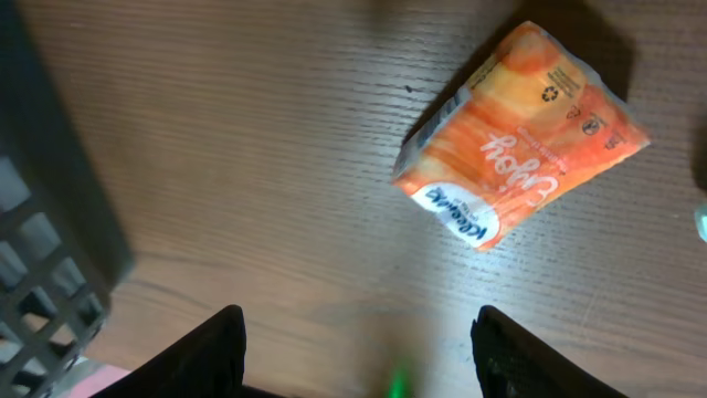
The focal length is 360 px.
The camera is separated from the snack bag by 113 mm.
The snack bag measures 50 mm across.
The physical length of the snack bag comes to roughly 71 mm.
